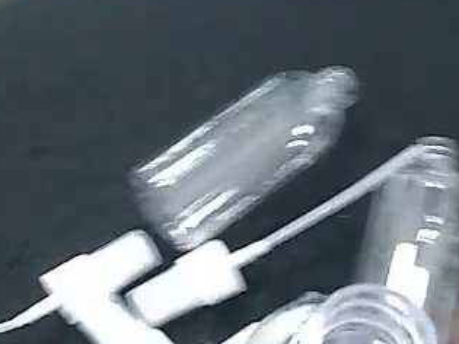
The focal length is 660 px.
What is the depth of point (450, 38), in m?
0.346
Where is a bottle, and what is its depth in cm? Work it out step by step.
Position in the image: (203, 182)
Endpoints: (225, 109), (277, 184)
Apparent size = √((277 − 225)² + (184 − 109)²) = 91 px
Physical size ≈ 4.1 cm
Distance = focal length × physical size ÷ apparent size = 660 × 4.1 ÷ 91 = 29.7 cm
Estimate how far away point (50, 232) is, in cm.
29.1
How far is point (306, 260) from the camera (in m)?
0.284
